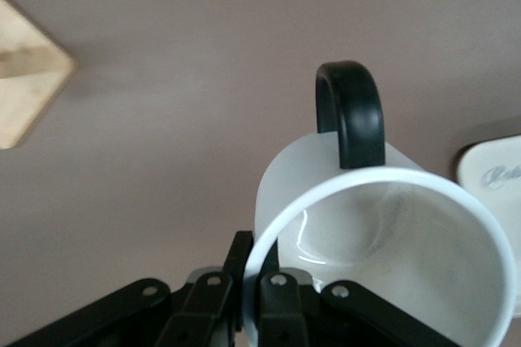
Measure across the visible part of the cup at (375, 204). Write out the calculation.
True size ≈ 8.3 cm
Opposite edges: (257, 204), (483, 205)
Apparent size = √((483 - 257)² + (205 - 204)²) = 226 px
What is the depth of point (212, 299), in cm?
10.6
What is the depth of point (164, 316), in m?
0.108
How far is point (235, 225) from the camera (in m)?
0.482
